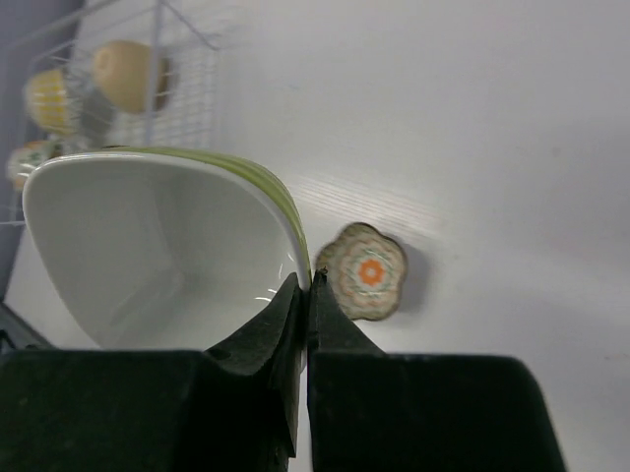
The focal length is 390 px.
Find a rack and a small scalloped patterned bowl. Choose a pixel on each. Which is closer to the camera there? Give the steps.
Rack: pixel (143, 17), depth ≈ 67.2 cm
Small scalloped patterned bowl: pixel (364, 261), depth ≈ 41.9 cm
Depths: 41.9 < 67.2
Closer to the camera: small scalloped patterned bowl
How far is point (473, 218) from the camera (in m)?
0.377
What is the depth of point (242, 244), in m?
0.176
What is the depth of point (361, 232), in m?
0.404
